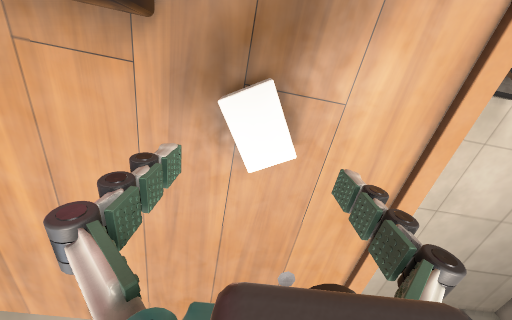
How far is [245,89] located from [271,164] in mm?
87

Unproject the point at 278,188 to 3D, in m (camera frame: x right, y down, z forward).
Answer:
(0.032, 0.040, 0.282)

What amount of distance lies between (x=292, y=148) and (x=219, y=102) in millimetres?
93

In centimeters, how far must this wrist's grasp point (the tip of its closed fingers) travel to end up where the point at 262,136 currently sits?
7.6

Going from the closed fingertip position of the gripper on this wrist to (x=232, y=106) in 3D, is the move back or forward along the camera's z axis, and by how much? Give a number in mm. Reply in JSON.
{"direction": "forward", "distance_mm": 54}

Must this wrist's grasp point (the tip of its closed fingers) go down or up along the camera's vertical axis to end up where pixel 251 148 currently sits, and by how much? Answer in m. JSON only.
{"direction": "up", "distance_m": 0.020}

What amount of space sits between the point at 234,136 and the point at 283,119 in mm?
56

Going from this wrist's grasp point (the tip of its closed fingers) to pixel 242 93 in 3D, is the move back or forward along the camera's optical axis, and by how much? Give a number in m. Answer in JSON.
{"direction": "forward", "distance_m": 0.049}

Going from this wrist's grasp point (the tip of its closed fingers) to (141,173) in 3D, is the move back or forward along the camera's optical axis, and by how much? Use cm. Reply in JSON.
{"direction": "back", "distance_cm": 4.9}

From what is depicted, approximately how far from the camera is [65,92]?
0.226m

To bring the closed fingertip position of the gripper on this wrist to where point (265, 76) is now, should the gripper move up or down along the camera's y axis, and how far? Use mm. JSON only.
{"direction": "up", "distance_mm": 99}

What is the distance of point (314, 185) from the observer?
0.919 ft

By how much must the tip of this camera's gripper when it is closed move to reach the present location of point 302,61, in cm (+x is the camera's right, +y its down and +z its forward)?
(4.6, -11.3, 6.4)

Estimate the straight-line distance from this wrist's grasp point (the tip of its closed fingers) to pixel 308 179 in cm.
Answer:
14.5

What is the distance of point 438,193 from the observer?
117.9 centimetres

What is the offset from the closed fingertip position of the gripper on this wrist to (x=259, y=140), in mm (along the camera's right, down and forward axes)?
(0, -29, 70)

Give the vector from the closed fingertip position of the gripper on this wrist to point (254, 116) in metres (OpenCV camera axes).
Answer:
(-0.005, -0.053, 0.059)

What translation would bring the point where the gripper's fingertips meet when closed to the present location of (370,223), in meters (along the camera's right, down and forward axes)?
(0.059, 0.027, -0.040)

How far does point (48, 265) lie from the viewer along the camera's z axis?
0.347m

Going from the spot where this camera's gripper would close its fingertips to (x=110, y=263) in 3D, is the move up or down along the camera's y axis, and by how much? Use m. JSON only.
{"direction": "down", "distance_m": 0.023}
